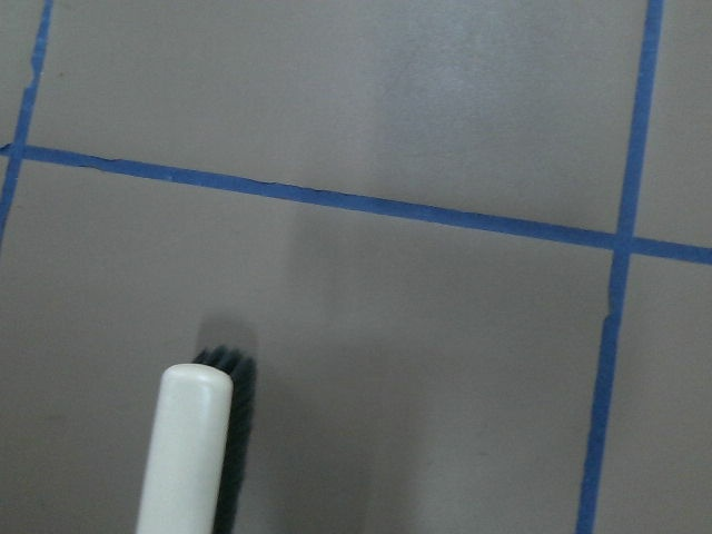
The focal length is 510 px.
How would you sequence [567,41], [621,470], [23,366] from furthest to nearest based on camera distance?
[23,366] → [567,41] → [621,470]

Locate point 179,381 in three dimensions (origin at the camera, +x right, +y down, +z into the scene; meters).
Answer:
(-0.094, 0.061, 0.272)

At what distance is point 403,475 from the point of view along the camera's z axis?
311 millimetres

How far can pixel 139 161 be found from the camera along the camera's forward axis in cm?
34.5

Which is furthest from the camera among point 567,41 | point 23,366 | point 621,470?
point 23,366

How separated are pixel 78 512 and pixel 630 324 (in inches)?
14.36

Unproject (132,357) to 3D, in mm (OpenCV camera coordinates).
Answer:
(-146, 60, 335)

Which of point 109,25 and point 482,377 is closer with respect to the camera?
point 482,377

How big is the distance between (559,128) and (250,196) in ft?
0.651

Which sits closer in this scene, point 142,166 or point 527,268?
point 527,268

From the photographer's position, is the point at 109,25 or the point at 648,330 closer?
the point at 648,330

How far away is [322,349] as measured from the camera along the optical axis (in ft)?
1.057

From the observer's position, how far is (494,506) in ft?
0.998

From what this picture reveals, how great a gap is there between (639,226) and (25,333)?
39.9 cm

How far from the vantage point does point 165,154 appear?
0.343 meters

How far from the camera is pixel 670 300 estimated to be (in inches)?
11.94

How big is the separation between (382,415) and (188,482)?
115 mm

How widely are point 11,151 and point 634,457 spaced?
0.447 metres

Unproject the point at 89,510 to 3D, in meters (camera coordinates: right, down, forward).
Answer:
(-0.173, 0.158, 0.330)

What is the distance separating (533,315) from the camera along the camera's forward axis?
0.311m

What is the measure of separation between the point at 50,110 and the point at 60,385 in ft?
0.615

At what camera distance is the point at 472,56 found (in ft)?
1.071

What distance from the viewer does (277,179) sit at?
1.094 feet
